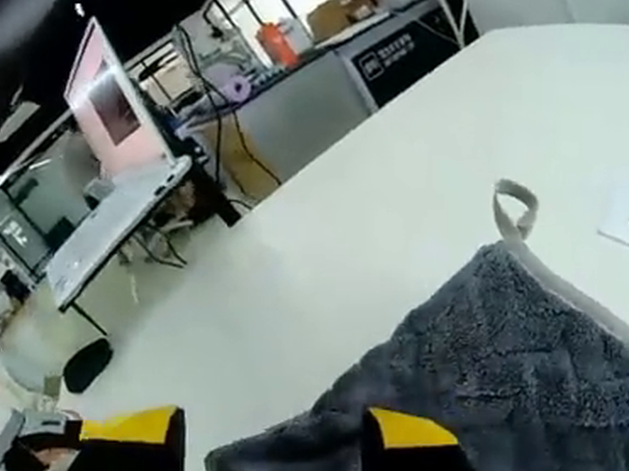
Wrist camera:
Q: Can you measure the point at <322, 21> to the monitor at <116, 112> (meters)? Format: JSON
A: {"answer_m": 2.38}
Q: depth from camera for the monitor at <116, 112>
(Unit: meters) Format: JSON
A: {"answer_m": 0.46}
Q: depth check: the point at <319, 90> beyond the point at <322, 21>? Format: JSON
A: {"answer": false}
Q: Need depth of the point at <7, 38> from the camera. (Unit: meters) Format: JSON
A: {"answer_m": 0.33}
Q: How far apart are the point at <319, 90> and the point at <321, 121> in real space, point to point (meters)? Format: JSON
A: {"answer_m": 0.17}
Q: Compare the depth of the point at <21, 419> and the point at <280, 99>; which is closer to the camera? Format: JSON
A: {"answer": "point at <21, 419>"}
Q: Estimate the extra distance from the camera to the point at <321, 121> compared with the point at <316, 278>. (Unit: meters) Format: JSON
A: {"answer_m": 1.48}
